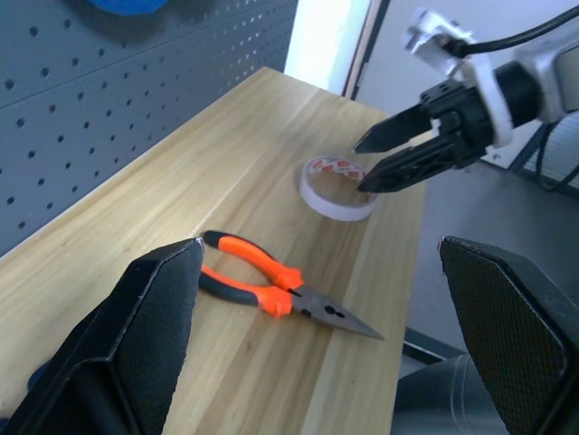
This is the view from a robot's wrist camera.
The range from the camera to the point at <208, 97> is 43.5 centimetres.
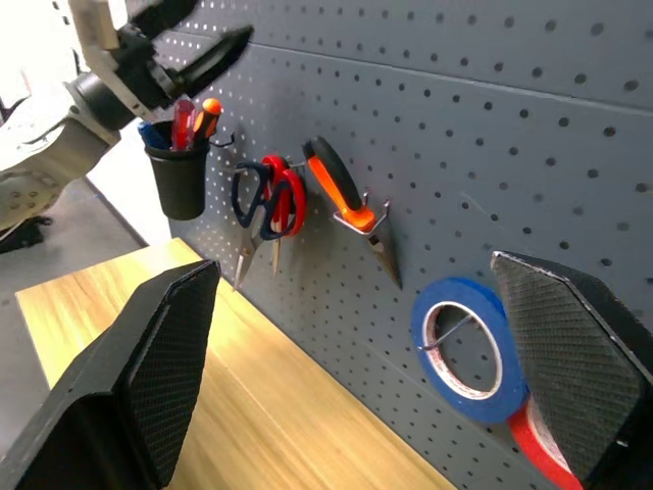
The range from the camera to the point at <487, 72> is 24.9 centimetres.
